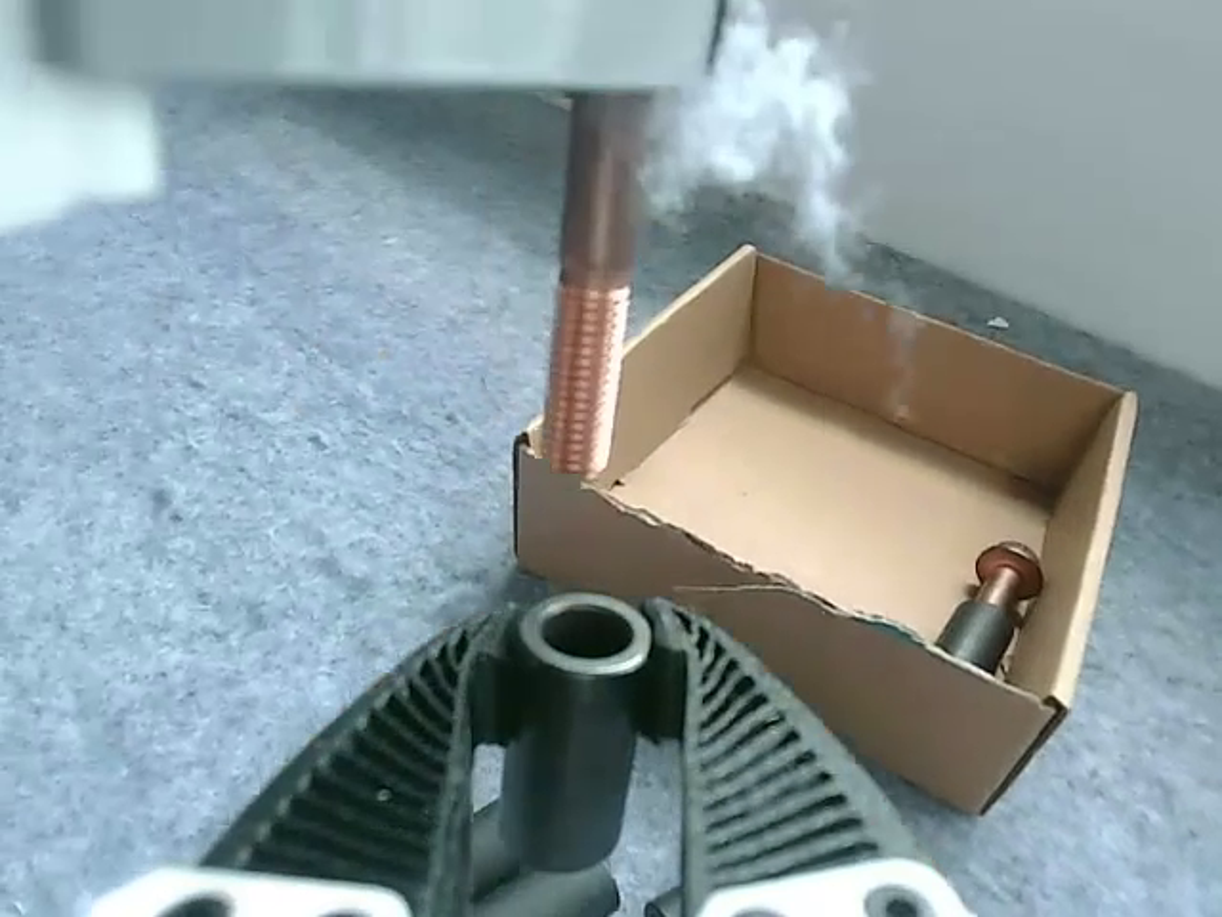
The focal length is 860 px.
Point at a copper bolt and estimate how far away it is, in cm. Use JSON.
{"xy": [608, 123], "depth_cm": 9.6}
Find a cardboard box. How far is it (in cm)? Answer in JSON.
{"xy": [825, 449], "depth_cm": 33.3}
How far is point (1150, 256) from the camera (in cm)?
39.9
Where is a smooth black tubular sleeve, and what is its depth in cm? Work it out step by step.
Position in the image: (583, 644)
Endpoints: (517, 729), (635, 737)
Apparent size = sqrt((635 - 517)**2 + (737 - 729)**2) = 118 px
Real size ~ 1.6 cm
Depth = focal length * real size / apparent size = 860 * 1.6 / 118 = 11.7 cm
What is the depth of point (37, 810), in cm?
20.0
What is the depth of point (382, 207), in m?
0.455
